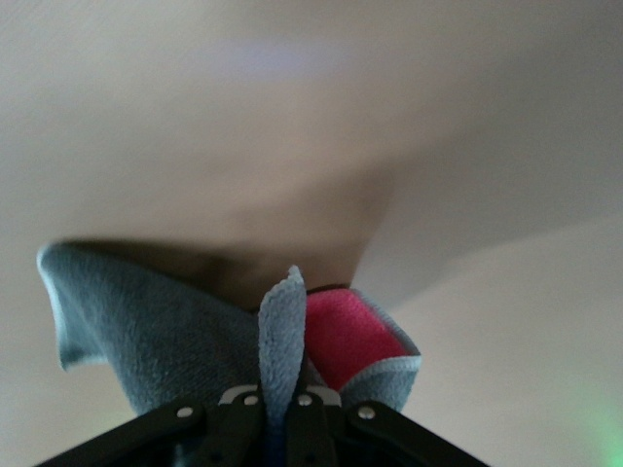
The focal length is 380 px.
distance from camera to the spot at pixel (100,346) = 16.7 cm
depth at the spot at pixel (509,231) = 19.8 cm
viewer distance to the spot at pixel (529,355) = 26.5 cm
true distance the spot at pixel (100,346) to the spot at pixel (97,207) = 6.9 cm
